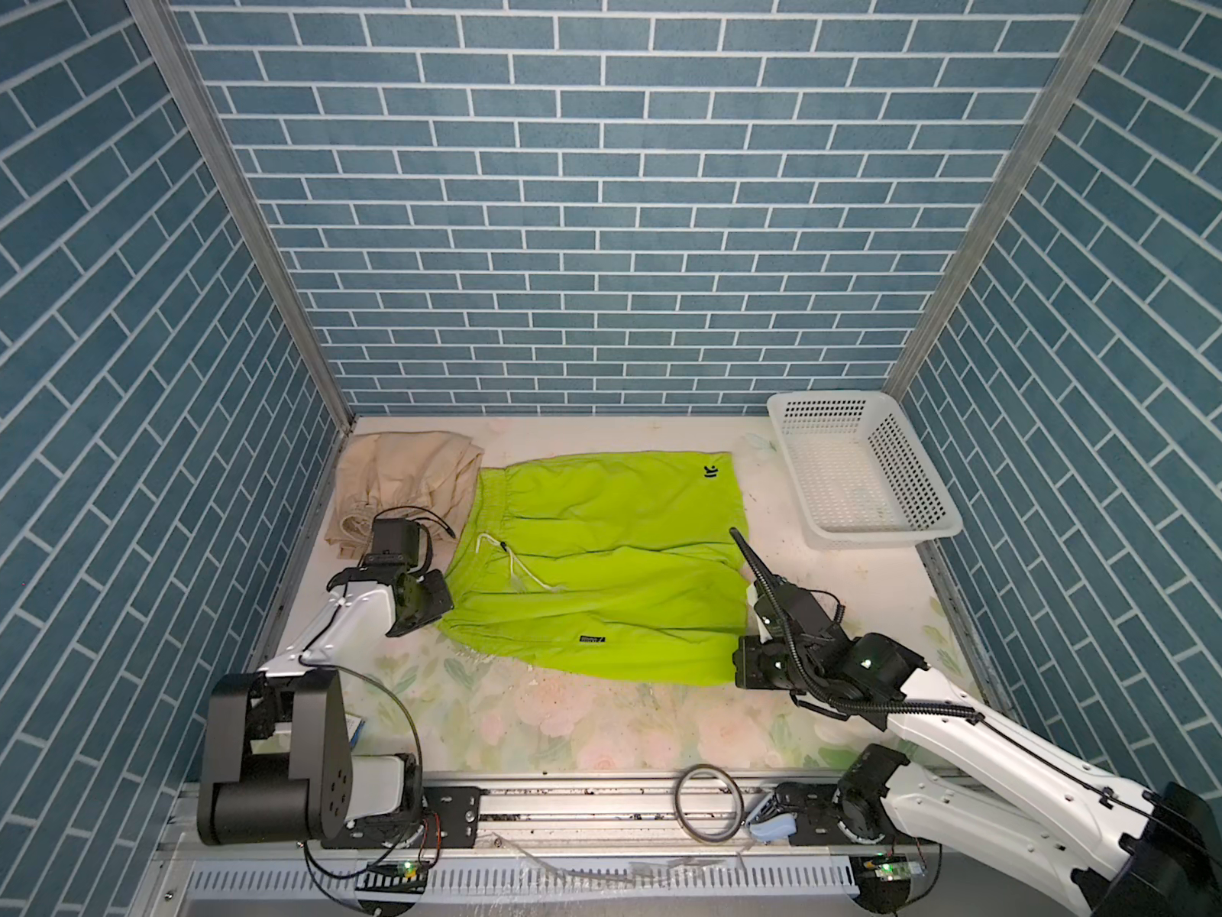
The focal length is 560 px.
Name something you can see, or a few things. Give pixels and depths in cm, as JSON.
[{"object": "beige shorts", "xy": [406, 478], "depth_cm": 109.3}, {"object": "lime green shorts", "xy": [633, 565], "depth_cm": 99.9}]
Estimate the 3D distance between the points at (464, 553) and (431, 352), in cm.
42.7
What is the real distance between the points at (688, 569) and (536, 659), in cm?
30.6
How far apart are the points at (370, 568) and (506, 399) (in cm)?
65.2
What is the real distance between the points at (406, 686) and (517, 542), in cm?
30.3
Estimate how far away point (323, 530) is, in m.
1.055
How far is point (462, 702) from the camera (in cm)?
85.7
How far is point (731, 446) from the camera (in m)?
1.201
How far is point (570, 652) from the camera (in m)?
0.864
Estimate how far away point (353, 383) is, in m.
1.229
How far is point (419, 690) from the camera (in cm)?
87.0
